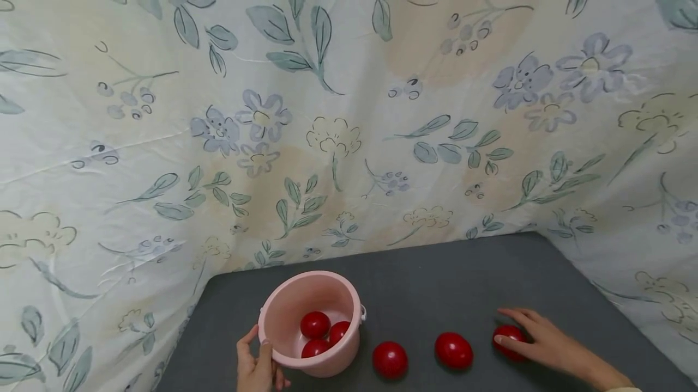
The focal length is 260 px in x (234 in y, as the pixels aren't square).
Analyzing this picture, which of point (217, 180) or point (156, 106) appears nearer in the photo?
point (156, 106)

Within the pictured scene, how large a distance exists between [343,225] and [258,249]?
26.4 cm

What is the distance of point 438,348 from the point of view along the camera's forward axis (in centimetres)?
50.3

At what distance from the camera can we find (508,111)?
517mm

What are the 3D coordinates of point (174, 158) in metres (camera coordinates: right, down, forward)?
(-0.321, -0.078, 0.477)

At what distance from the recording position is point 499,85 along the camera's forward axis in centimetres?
47.2

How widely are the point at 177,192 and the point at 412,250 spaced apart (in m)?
0.623

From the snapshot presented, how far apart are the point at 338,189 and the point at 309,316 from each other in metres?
0.334

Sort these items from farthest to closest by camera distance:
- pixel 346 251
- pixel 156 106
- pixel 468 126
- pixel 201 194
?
pixel 346 251 → pixel 201 194 → pixel 468 126 → pixel 156 106

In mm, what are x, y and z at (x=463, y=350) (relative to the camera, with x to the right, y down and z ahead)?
(224, 330, 492)

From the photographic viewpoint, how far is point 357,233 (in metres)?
0.717

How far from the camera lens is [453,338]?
516 mm

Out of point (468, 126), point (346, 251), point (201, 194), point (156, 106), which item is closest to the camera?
point (156, 106)

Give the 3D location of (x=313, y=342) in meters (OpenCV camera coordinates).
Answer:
(-0.072, 0.350, 0.552)

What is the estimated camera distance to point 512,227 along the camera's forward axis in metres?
0.731

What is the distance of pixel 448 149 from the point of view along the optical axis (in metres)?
0.555

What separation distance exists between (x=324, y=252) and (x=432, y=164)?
0.417 meters

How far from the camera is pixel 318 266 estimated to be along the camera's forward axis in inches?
30.35

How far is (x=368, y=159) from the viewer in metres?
0.567

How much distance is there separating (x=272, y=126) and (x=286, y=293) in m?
0.367

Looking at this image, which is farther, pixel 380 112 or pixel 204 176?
pixel 204 176

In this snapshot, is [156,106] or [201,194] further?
[201,194]

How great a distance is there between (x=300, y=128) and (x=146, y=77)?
0.251m
